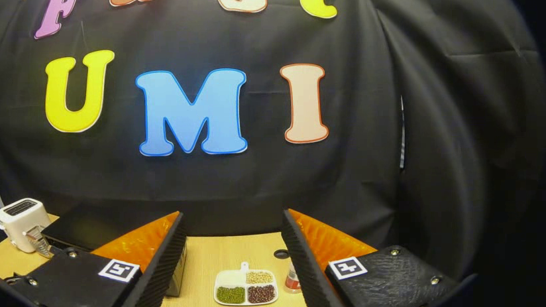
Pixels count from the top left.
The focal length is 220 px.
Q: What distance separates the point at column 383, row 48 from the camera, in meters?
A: 0.629 m
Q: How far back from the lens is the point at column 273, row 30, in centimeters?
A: 56.9 cm
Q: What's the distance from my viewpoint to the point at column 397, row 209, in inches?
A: 29.7 in
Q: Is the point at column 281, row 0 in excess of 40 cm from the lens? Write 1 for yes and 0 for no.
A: 1
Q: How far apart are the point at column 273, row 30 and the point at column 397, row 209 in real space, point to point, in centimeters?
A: 89.9 cm
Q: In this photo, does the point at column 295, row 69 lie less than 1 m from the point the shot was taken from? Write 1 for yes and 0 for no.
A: 1
